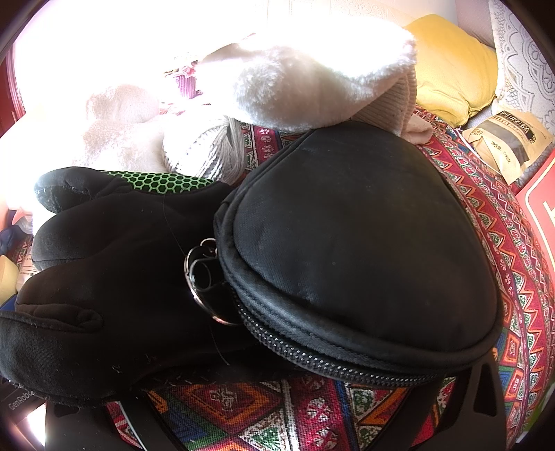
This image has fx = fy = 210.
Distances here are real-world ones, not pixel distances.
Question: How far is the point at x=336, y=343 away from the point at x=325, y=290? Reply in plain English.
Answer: approx 0.017 m

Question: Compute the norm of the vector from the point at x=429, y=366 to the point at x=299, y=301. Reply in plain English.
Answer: Looks like 0.055 m.

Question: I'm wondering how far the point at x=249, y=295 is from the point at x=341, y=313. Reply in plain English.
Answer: Around 0.030 m.

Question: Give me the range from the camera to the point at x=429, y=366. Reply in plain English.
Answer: Depth: 0.048 m.

